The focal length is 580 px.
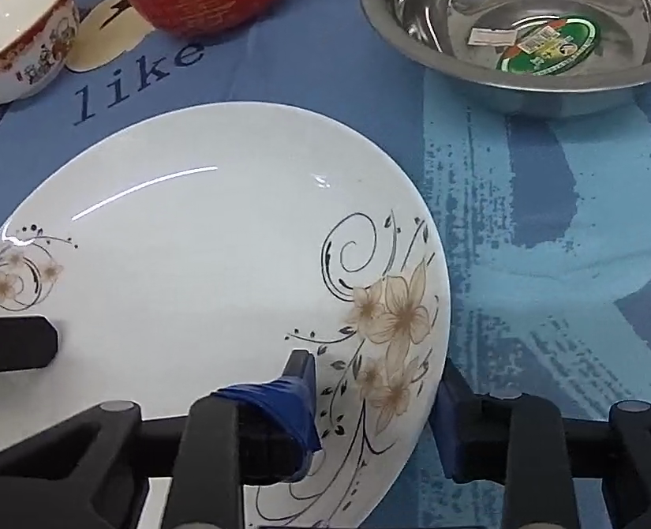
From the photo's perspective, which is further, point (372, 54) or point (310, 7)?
point (310, 7)

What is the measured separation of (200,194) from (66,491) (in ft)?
0.42

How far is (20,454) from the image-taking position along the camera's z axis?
0.08m

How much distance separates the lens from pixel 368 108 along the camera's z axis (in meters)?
0.24

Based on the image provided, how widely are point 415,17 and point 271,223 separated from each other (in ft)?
0.38

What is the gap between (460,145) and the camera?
22.0 centimetres

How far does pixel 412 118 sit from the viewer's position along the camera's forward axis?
0.23m

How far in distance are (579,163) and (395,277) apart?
0.10m

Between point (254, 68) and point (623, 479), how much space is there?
0.833 ft

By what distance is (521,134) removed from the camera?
215 millimetres

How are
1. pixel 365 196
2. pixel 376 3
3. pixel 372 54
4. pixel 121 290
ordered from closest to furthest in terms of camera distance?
pixel 365 196, pixel 121 290, pixel 376 3, pixel 372 54

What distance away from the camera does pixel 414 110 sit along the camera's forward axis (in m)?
0.23

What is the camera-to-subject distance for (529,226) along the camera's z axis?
0.638 ft

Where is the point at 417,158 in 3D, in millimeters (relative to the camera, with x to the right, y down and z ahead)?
(35, -41, 222)

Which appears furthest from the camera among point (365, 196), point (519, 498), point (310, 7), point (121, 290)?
point (310, 7)

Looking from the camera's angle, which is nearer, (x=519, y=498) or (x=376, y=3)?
(x=519, y=498)

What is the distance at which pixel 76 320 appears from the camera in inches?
7.06

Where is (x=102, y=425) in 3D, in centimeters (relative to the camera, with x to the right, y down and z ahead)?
(-3.5, 2.5, 8.6)

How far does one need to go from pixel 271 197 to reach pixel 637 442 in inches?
4.93

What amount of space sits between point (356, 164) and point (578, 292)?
0.08m

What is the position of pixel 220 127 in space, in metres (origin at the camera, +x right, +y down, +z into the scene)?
(-0.033, -0.042, 0.180)

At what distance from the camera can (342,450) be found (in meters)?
0.14

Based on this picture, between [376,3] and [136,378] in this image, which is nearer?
[136,378]
